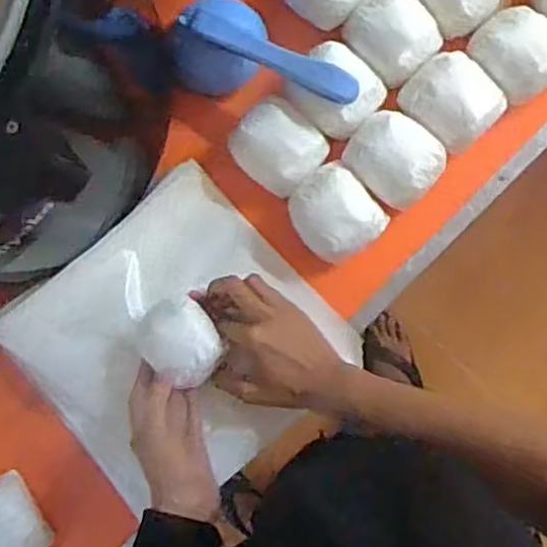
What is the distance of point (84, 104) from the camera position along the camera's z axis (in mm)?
594

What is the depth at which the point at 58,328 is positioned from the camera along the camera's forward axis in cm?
67.4

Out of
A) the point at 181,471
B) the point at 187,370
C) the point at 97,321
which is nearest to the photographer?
the point at 181,471

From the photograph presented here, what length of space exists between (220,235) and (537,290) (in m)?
1.004

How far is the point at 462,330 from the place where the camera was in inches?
58.98

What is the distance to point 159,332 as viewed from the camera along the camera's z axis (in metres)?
0.628

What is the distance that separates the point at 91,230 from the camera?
64.9 centimetres

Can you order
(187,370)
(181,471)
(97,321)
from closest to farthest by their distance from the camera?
1. (181,471)
2. (187,370)
3. (97,321)

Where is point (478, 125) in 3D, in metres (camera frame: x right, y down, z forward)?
(0.181, -0.131, 0.628)

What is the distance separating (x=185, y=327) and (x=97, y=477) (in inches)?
7.71

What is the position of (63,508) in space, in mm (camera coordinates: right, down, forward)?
(-208, 232, 691)

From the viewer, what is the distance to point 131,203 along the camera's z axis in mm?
669

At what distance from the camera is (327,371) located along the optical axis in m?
0.600

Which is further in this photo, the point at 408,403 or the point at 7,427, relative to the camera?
the point at 7,427

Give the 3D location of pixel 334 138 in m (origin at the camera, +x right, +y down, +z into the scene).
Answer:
(0.057, -0.126, 0.656)

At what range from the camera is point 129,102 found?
2.061 feet

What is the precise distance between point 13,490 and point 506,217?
1.134 metres

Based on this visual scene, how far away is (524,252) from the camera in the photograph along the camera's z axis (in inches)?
58.26

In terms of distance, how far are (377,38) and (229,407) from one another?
36.4 cm

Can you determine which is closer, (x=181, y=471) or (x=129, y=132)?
(x=181, y=471)

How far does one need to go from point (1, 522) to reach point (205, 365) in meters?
0.249

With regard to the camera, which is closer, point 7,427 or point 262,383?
point 262,383

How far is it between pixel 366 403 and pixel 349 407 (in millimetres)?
14
